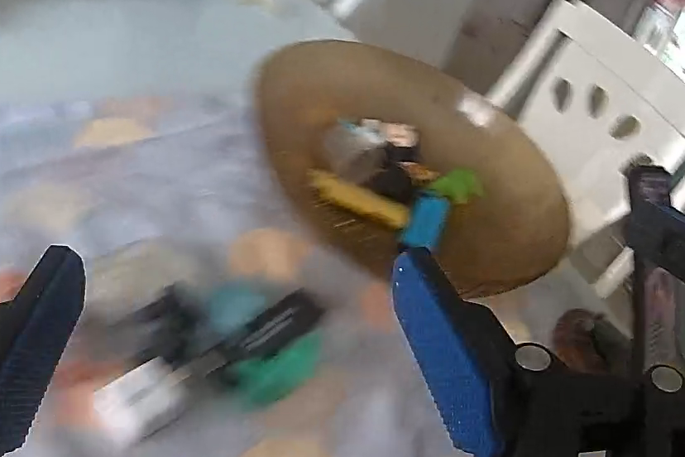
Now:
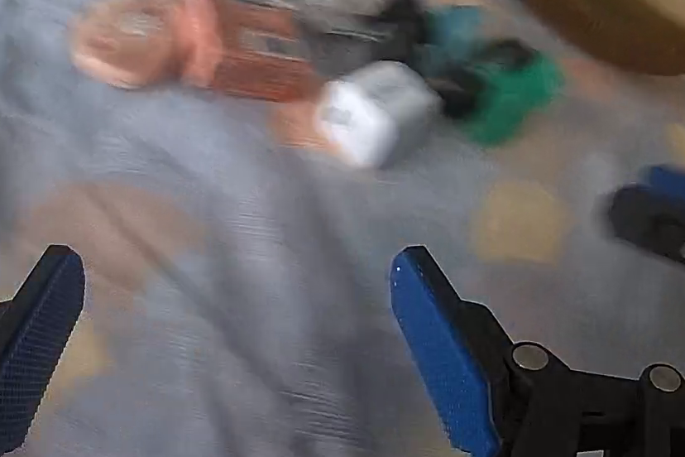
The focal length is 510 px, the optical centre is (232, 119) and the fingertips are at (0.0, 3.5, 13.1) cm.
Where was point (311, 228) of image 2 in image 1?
out of view
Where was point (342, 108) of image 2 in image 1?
[102, 409]
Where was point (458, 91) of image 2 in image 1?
[226, 363]
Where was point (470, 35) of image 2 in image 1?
[243, 308]
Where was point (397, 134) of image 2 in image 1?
[144, 430]
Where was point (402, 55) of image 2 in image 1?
[167, 346]
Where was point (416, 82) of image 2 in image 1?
[167, 380]
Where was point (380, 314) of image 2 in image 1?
out of view
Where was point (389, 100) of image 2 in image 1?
[136, 406]
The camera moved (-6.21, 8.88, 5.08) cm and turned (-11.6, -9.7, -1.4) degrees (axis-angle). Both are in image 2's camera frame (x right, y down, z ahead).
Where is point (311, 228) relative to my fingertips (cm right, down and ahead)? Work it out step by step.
Same point in image 1: out of view, so can't triangulate
Estimated depth ≈ 16.2 cm
Right of the camera ≈ 2.6 cm
Down from the camera ≈ 3.6 cm
Offset = (right, down, depth) - fingertips = (2.6, 3.6, 16.2) - (0.0, 3.5, 13.1) = (2.6, 0.1, 3.1) cm
Would the fingertips close on that exact spot? no
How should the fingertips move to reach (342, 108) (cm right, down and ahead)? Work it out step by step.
Same point in image 1: (102, 409)
Lens distortion: too large to triangulate
Estimated depth ≈ 17.4 cm
Right of the camera = (x - centre x) * depth / focal length = (342 - 232) * 17.4 / 510 = 3.8 cm
Down from the camera = (y - centre y) * depth / focal length = (108 - 119) * 17.4 / 510 = -0.4 cm
Offset = (right, down, depth) - fingertips = (3.8, -0.4, 17.4) - (0.0, 3.5, 13.1) = (3.8, -3.9, 4.3) cm
Would the fingertips close on that exact spot? no
